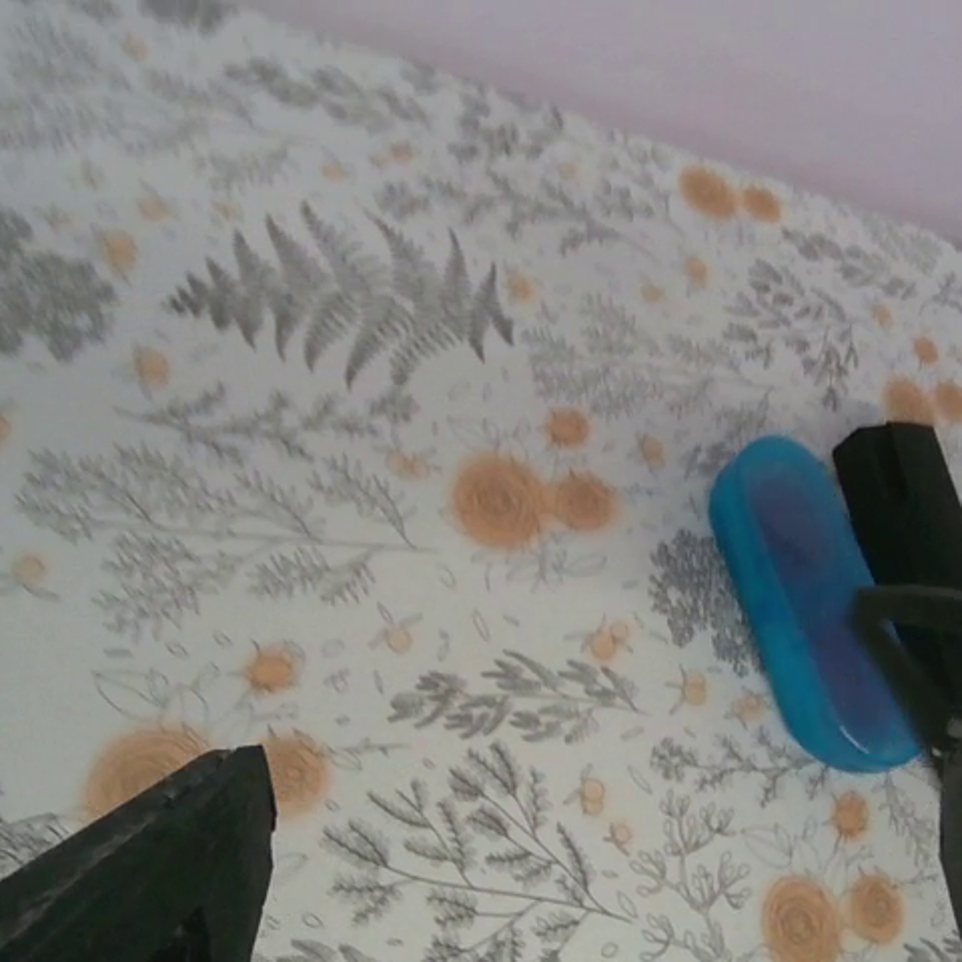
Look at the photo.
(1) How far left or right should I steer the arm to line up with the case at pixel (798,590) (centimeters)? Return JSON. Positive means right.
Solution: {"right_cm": 9.0}
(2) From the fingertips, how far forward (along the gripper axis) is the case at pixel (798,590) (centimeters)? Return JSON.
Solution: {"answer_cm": 26.6}
